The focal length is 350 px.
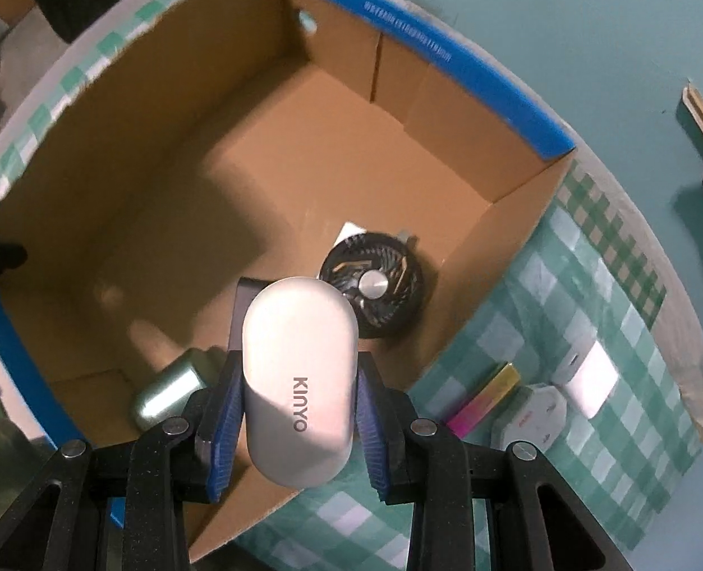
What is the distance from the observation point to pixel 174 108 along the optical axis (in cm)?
20.2

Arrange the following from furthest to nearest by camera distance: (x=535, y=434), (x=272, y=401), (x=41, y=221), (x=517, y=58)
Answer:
(x=517, y=58) > (x=535, y=434) > (x=41, y=221) > (x=272, y=401)

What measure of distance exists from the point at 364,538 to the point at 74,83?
1.733 feet

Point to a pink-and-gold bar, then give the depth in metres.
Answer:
(485, 400), 0.234 metres

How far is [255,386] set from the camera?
9.8 centimetres

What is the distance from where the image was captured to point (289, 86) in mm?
248

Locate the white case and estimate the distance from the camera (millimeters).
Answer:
(300,381), 100 millimeters

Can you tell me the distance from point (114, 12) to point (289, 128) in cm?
31.2

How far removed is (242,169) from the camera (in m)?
0.241

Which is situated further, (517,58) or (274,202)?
(517,58)

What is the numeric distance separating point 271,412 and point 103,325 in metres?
0.213

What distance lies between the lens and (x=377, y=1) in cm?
14.5

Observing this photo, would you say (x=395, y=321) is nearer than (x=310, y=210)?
Yes

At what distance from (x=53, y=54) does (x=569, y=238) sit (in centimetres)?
193.9

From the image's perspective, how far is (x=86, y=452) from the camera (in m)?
0.055

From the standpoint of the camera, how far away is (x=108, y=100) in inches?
5.79

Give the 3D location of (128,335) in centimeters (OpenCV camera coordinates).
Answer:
(-17.1, 4.1, 22.6)

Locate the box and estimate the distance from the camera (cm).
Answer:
[179, 204], 23.6 cm

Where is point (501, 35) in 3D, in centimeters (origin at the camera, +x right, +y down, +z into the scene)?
(32.1, -48.4, 50.8)

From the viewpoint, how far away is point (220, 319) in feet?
0.764

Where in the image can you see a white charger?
(592, 381)
